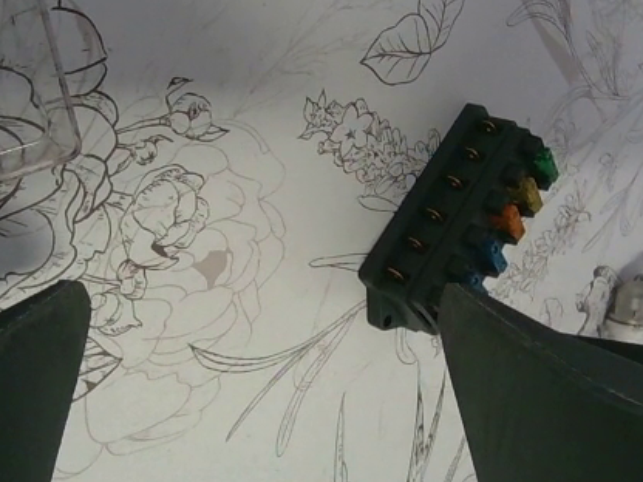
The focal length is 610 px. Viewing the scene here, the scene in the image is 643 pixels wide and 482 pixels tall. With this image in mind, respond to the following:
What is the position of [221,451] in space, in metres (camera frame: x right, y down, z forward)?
(-0.037, 0.078, 0.225)

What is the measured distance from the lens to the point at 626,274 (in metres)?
0.497

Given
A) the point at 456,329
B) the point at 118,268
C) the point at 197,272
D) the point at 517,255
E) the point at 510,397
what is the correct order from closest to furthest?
the point at 510,397 → the point at 456,329 → the point at 118,268 → the point at 197,272 → the point at 517,255

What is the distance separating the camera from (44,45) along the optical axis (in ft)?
0.454

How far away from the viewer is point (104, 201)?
162mm

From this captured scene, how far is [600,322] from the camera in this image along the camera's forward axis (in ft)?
1.590

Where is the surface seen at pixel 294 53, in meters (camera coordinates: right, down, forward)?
(-0.009, -0.061, 0.194)

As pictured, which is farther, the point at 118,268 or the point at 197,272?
the point at 197,272

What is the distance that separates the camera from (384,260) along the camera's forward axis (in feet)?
0.811

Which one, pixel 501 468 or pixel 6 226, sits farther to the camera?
pixel 6 226

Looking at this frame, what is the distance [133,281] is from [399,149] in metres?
0.123

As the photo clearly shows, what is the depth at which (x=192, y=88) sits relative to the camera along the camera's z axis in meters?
0.171

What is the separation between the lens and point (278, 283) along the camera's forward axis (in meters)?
0.221

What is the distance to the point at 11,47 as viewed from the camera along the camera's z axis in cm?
13.3

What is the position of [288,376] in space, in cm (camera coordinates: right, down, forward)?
(-1.3, 5.3, 23.9)

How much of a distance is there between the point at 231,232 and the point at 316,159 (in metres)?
0.042

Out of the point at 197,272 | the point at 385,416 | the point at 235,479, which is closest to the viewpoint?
the point at 197,272

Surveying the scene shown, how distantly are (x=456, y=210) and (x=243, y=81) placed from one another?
111 mm

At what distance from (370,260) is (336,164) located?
4.6cm

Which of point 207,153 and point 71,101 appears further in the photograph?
point 207,153

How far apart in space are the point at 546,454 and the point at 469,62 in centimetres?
20.1

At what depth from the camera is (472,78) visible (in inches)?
10.59

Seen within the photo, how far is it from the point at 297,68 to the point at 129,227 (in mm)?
76
